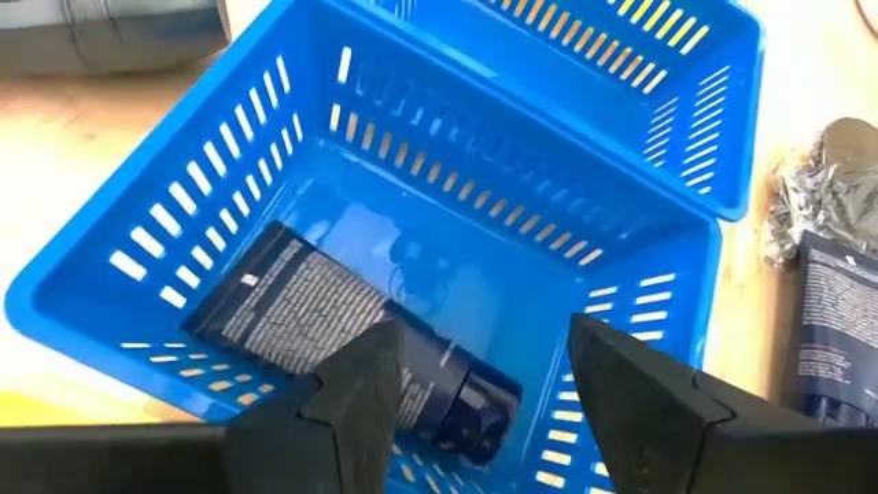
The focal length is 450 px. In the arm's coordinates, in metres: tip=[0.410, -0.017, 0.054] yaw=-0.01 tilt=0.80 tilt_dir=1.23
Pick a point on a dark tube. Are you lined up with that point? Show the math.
Dark tube: pixel (305, 305)
Going straight down, the gripper lands at: (445, 349)
Error right in the picture ≈ -0.042 m
Error up in the picture ≈ 0.013 m
Picture right, in the arm's axes = (cos(yaw), sin(yaw)) = (cos(-0.01), sin(-0.01)) = (1.000, -0.010)
Picture up, in the arm's axes = (-sin(yaw), cos(yaw)) = (0.010, 1.000)
Move = error right * picture right + error up * picture up = -0.042 * (1.000, -0.010) + 0.013 * (0.010, 1.000) = (-0.042, 0.013) m
Goal = tip + move = (0.410, -0.017) + (-0.042, 0.013) = (0.368, -0.004) m
Length of the move = sqrt((-0.042)^2 + 0.013^2) = 0.044 m
Lined up (within 0.02 m)? 0.044 >= 0.02, so no
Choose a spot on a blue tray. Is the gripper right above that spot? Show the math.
Blue tray: pixel (180, 233)
Going straight down, the gripper lands at: (445, 349)
Error right in the picture ≈ -0.076 m
Error up in the picture ≈ 0.025 m
Picture right, in the arm's axes = (cos(yaw), sin(yaw)) = (cos(-0.01), sin(-0.01)) = (1.000, -0.010)
Picture up, in the arm's axes = (-sin(yaw), cos(yaw)) = (0.010, 1.000)
Move = error right * picture right + error up * picture up = -0.076 * (1.000, -0.010) + 0.025 * (0.010, 1.000) = (-0.076, 0.026) m
Goal = tip + move = (0.410, -0.017) + (-0.076, 0.026) = (0.334, 0.009) m
Length of the move = sqrt((-0.076)^2 + 0.026^2) = 0.080 m
Lined up (within 0.02 m)? 0.080 >= 0.02, so no
